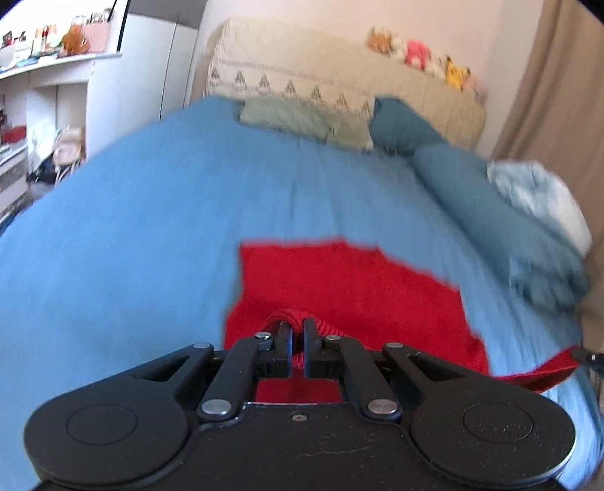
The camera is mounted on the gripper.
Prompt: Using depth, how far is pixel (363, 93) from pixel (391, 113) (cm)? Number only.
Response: 20

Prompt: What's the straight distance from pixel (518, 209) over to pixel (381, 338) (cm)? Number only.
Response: 71

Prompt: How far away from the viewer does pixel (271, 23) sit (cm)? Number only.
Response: 118

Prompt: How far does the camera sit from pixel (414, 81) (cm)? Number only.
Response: 136

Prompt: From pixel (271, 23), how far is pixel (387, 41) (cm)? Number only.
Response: 70

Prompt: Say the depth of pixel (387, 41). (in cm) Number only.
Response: 126

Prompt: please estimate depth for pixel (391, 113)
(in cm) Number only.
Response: 139

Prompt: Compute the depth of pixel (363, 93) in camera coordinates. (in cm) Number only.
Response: 140

